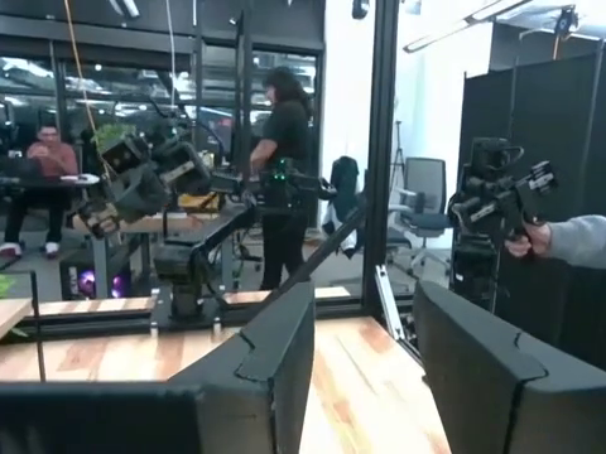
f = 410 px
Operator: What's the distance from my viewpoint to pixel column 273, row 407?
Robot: Approximately 0.06 meters.
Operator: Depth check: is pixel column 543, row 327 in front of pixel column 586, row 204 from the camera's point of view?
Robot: No.
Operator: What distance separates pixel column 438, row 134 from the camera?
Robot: Approximately 3.91 meters.
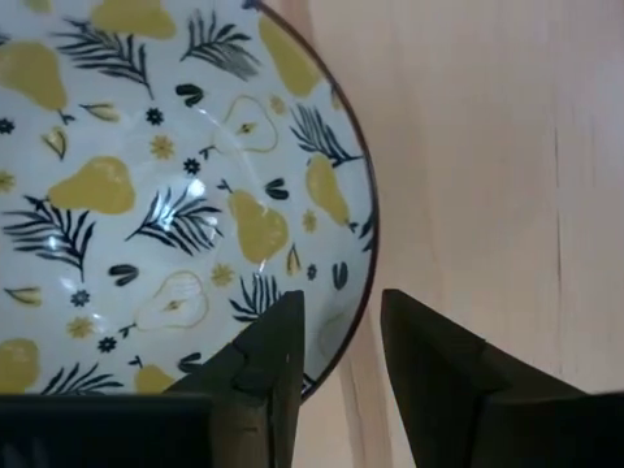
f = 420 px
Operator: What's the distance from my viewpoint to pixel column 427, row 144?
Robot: Approximately 0.16 meters.
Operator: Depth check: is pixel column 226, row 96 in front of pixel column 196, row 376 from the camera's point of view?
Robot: No.
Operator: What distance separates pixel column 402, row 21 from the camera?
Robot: Approximately 0.15 meters.
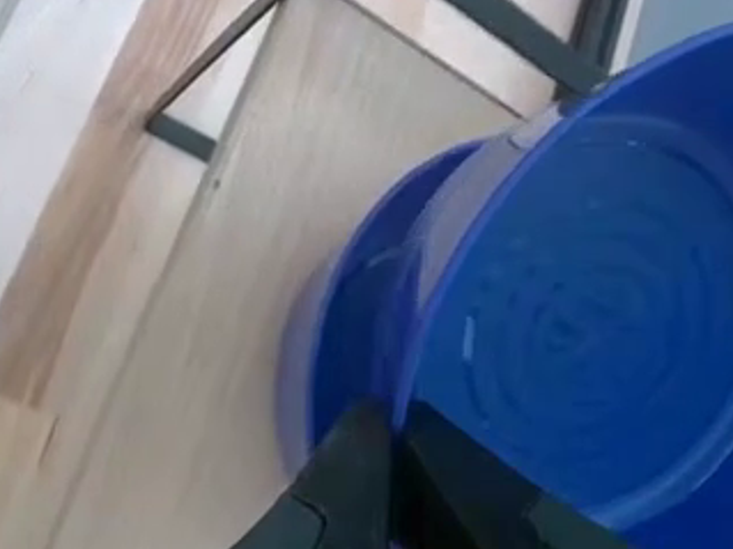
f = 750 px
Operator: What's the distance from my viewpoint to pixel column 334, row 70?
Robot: Approximately 0.20 meters.
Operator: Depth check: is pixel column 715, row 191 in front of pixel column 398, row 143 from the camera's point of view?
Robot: Yes.
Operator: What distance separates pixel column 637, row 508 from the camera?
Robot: Approximately 0.16 meters.
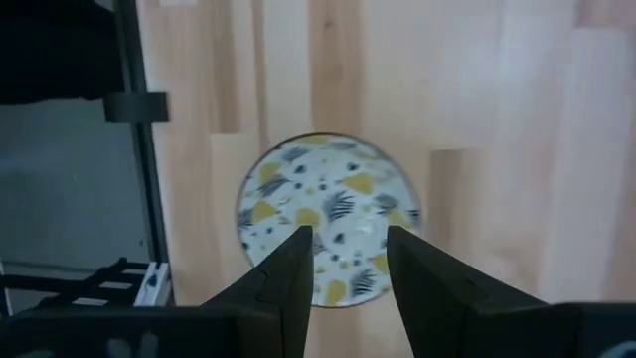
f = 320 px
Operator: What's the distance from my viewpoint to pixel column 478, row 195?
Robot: Approximately 0.24 meters.
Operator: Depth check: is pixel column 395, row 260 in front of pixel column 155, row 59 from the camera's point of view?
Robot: Yes.
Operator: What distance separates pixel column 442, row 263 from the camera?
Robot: Approximately 0.08 meters.
